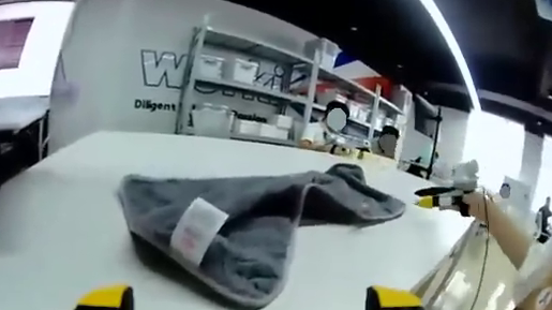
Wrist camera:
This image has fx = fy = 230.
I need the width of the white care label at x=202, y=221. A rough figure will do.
3 centimetres.

